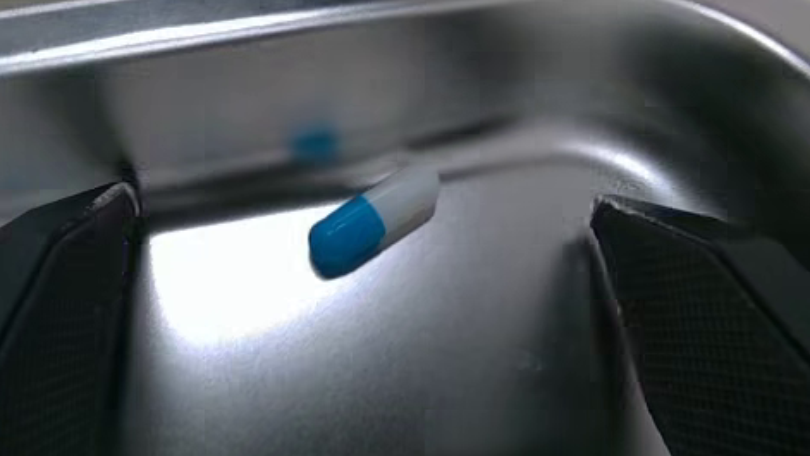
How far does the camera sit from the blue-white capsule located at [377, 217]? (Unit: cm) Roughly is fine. 10 centimeters
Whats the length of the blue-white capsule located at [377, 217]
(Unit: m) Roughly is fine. 0.02 meters
